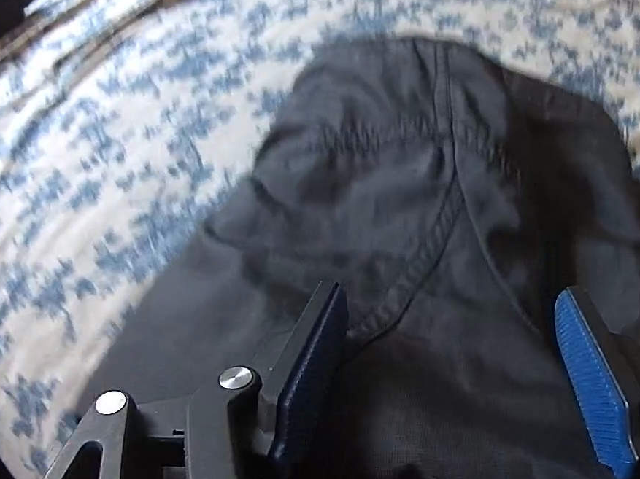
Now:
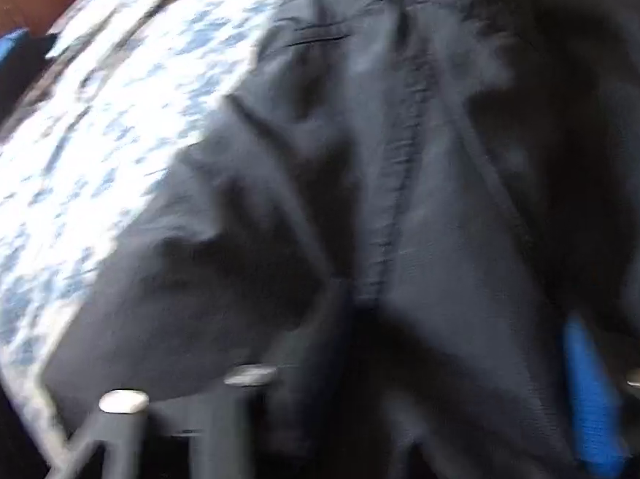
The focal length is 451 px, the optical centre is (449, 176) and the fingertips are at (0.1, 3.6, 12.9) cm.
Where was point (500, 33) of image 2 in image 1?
[512, 184]
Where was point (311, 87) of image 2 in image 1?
[336, 187]
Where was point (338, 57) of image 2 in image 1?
[365, 165]
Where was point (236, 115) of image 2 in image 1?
[261, 201]
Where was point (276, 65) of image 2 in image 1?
[305, 164]
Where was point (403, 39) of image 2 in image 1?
[438, 171]
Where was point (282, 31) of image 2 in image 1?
[308, 128]
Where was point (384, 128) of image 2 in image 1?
[414, 238]
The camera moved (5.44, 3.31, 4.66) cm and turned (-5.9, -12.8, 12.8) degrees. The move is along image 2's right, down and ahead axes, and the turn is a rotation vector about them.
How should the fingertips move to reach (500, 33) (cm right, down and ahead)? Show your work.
Match in image 1: (512, 184)
Lens distortion: small
Without the rotation = (512, 184) rotated by (5.9, 12.8, -12.8) degrees = (615, 110)
Shift in x = 615 − 500 = 115 px
Pixels from centre = 615 − 449 = 166 px
Depth = (focal length × move right − pixels from centre × move ahead) ÷ shift = (451 × 5.44 − 166 × 4.66) ÷ 115 = (2453.44 − 773.56) ÷ 115 = 1679.88 ÷ 115 = 14.6 cm
Right of the camera ≈ 1.7 cm
Down from the camera ≈ -4.8 cm
From the fingertips = (right, down, depth) − fingertips = (1.7, -4.8, 14.6) − (0.1, 3.6, 12.9) = (1.6, -8.4, 1.7) cm
Would the fingertips close on that exact spot? no
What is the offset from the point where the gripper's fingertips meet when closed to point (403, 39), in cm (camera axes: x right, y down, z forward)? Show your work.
Match in image 1: (438, 171)
Lens distortion: small
Without the rotation = (438, 171) rotated by (5.9, 12.8, -12.8) degrees = (533, 115)
Shift in x = 533 − 403 = 130 px
Pixels from centre = 533 − 449 = 84 px
Depth = (focal length × move right − pixels from centre × move ahead) ÷ shift = (451 × 5.44 − 84 × 4.66) ÷ 130 = (2453.44 − 391.44) ÷ 130 = 2062 ÷ 130 = 15.9 cm
Right of the camera ≈ -1.7 cm
Down from the camera ≈ -5.0 cm
From the fingertips = (right, down, depth) − fingertips = (-1.7, -5.0, 15.9) − (0.1, 3.6, 12.9) = (-1.8, -8.6, 3.0) cm
Would the fingertips close on that exact spot? no
